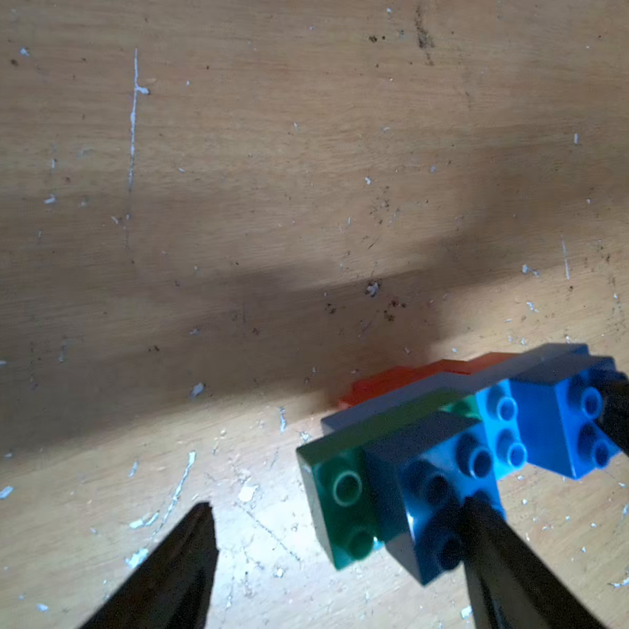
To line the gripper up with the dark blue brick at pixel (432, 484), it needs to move 2.5 centimetres right.
